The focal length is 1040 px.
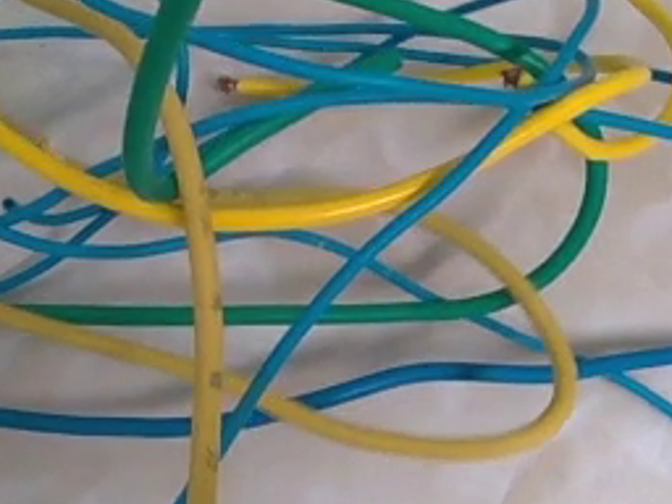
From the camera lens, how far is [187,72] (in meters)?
0.179

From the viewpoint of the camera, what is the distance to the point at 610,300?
0.181m

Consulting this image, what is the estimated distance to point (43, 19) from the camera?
18.1 cm

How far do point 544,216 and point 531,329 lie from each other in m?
0.020

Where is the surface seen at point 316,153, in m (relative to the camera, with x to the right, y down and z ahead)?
(-0.004, -0.017, 0.181)

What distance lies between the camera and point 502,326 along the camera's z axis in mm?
177

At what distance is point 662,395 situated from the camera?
178 millimetres

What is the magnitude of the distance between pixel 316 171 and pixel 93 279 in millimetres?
43

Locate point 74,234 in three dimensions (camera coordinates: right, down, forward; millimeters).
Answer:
(-44, -3, 171)

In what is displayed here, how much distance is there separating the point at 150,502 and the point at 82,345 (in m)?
0.027

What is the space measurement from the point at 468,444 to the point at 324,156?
2.11 inches

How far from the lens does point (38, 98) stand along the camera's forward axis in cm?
17.6

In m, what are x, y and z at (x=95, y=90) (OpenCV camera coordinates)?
(-0.042, -0.028, 0.178)

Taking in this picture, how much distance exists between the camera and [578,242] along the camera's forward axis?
17.9 cm

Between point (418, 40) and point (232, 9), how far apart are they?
34 millimetres

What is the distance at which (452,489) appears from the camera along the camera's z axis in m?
0.170

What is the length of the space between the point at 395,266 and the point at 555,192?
0.031 m

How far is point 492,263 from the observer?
0.177 metres
